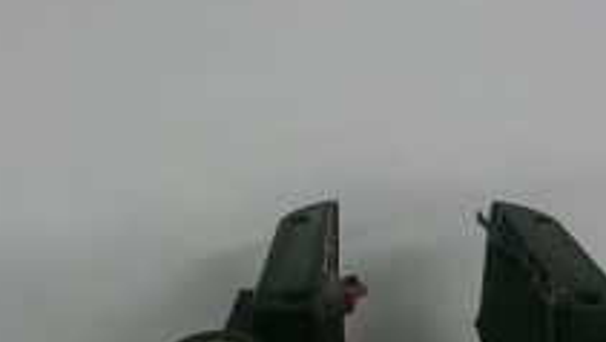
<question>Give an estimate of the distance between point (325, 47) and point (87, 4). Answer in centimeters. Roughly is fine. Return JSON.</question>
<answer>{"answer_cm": 7}</answer>
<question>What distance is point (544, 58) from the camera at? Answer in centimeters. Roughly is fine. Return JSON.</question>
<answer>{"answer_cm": 16}</answer>
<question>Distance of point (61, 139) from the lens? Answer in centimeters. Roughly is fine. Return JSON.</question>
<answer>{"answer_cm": 15}</answer>
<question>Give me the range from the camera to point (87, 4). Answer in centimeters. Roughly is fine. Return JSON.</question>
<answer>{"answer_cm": 18}</answer>
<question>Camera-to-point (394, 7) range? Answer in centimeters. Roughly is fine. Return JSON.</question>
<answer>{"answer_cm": 17}</answer>
